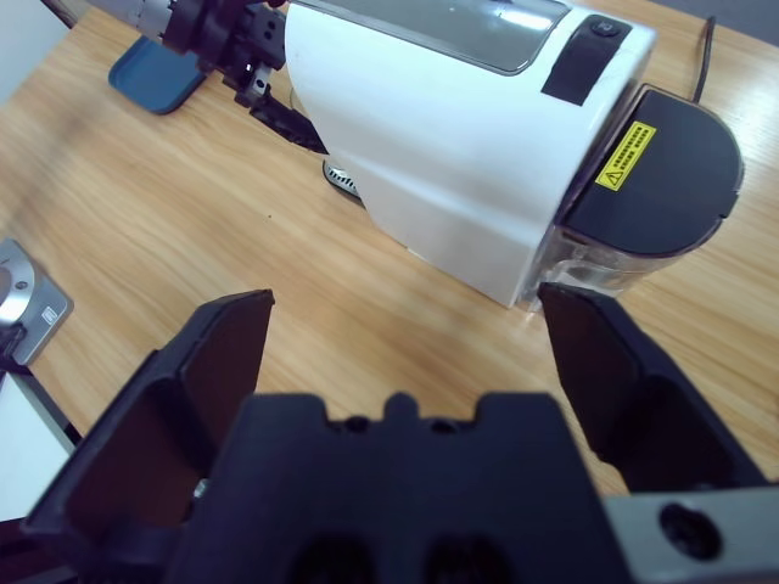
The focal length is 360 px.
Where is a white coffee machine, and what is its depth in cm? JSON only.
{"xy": [452, 133], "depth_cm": 19.2}
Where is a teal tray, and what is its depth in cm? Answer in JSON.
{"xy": [152, 61], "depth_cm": 54.9}
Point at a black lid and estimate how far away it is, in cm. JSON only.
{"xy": [665, 169], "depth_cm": 19.3}
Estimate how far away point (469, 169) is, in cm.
20.1
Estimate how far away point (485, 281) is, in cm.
33.0
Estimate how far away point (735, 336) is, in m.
0.316
